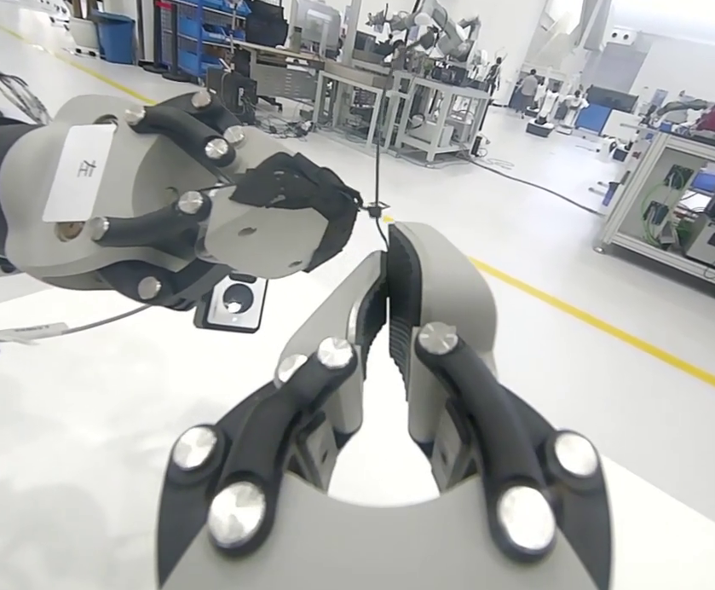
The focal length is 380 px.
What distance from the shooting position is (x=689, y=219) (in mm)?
2463

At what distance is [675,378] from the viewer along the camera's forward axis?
1719 mm

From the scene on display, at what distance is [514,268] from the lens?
2275 millimetres

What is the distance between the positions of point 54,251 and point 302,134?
3.959 meters

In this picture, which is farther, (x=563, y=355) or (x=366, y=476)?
(x=563, y=355)

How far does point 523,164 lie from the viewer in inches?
179.32

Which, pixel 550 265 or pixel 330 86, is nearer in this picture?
pixel 550 265

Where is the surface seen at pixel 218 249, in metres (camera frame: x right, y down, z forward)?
(-0.044, -0.016, 0.125)

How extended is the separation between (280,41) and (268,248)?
15.523ft

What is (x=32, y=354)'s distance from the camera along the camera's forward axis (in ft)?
1.270

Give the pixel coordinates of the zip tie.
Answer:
(375,175)

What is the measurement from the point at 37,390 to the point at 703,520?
2.061ft

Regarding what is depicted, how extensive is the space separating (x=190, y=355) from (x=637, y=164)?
3.145 meters

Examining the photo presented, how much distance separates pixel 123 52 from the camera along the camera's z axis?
14.106 ft

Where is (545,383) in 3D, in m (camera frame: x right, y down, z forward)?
(0.763, 0.342, 1.522)

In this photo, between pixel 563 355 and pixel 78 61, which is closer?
pixel 563 355

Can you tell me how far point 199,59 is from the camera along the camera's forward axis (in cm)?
413.9

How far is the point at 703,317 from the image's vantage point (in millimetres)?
2248
